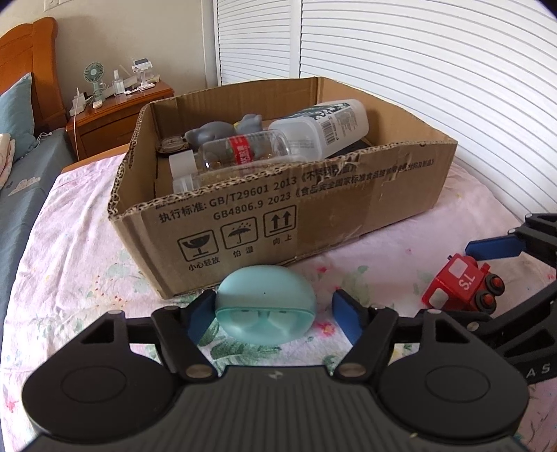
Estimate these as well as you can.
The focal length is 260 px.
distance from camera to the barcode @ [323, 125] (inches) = 7.9
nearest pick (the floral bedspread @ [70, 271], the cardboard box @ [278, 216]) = cardboard box
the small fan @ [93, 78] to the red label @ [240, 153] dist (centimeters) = 118.1
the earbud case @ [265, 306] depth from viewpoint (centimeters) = 13.1
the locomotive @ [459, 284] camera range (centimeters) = 13.5
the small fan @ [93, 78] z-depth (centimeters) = 79.0
